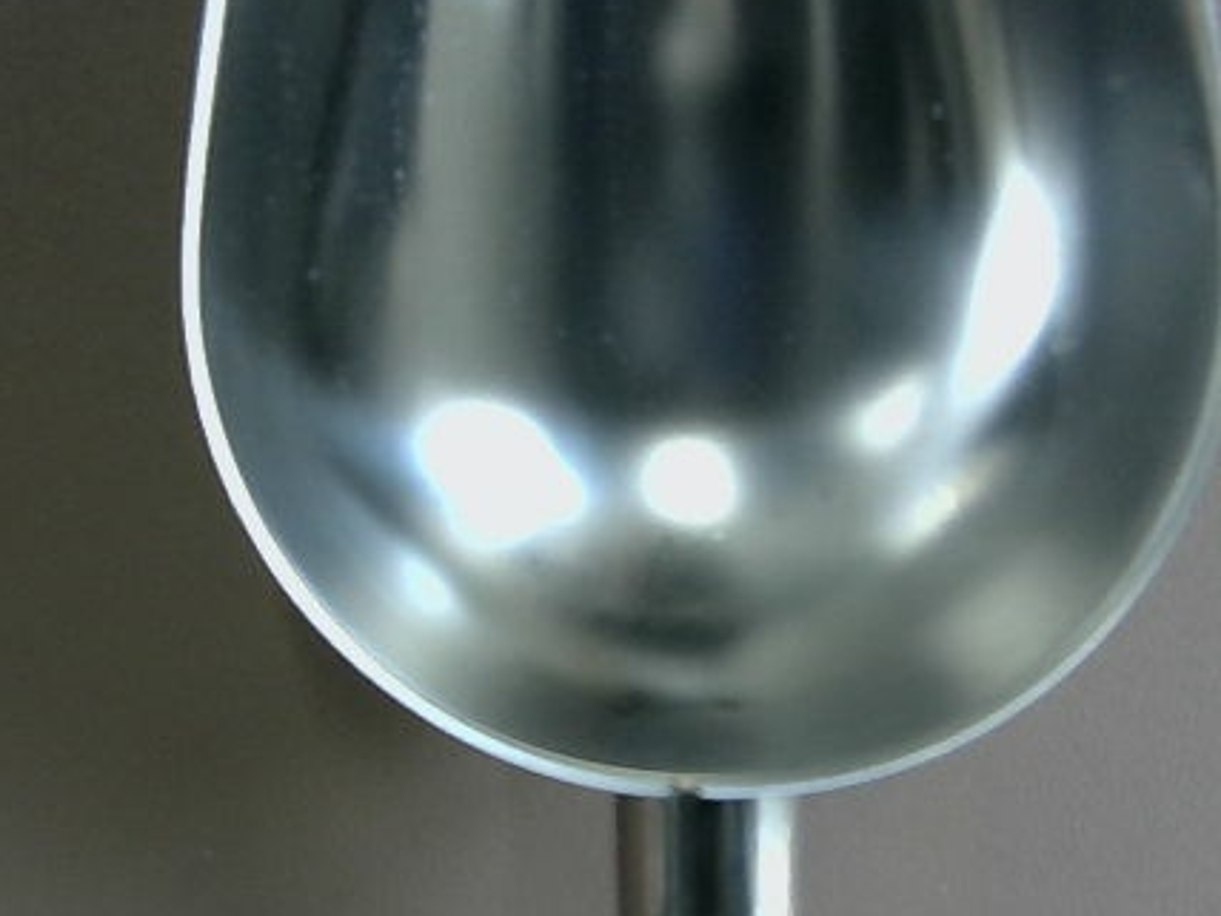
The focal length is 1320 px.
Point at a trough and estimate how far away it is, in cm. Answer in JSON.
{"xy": [700, 241], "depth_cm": 13.9}
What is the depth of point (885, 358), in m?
0.139
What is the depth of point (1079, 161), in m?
0.134
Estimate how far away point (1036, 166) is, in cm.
13.5
